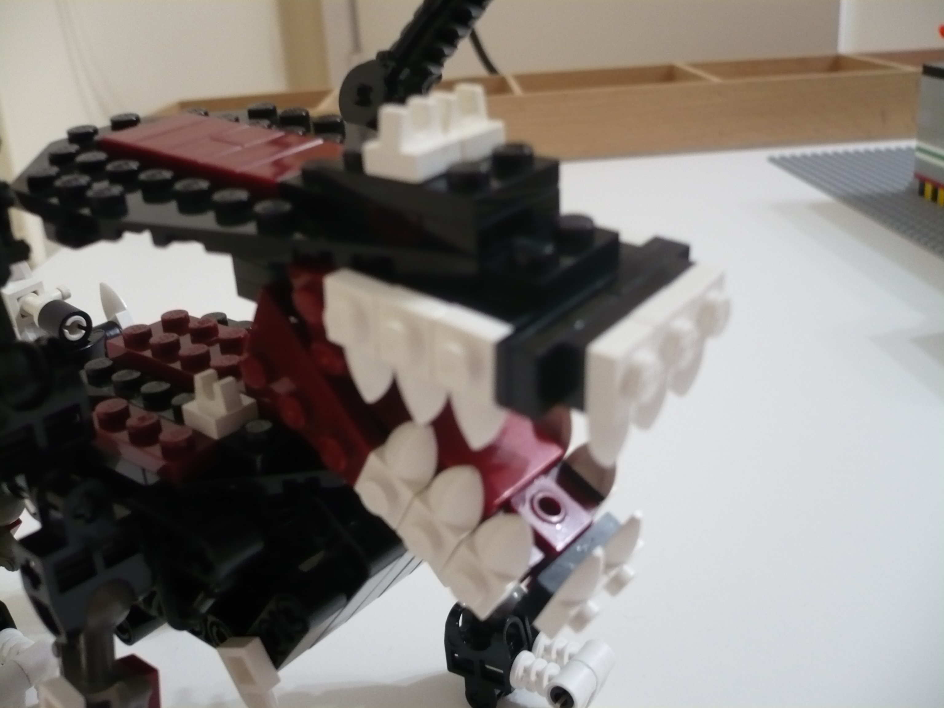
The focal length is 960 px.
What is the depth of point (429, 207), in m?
0.11
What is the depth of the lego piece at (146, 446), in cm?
14.3
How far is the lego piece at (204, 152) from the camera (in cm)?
13.8
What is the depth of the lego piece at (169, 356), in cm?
16.3
